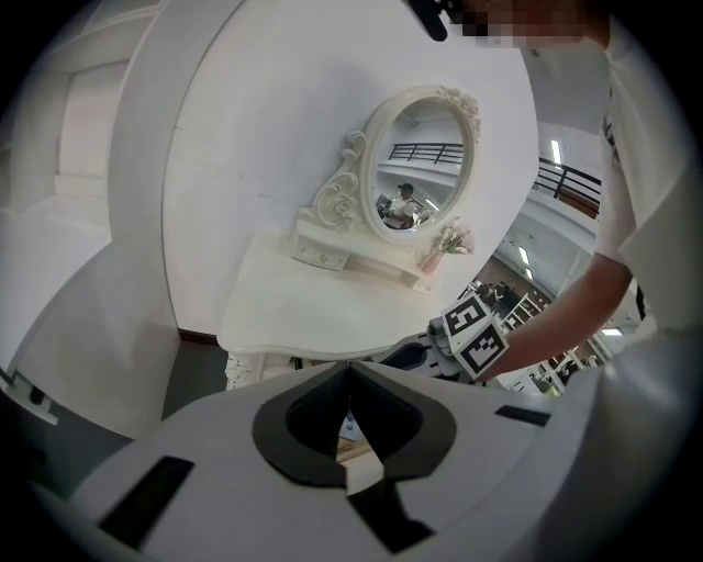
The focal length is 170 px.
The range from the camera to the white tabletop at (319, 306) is 0.372m.
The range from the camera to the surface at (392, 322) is 0.466m.
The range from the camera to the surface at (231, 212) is 0.451m.
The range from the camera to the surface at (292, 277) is 0.409m.
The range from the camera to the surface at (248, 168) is 0.394m.
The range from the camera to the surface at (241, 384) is 0.307m.
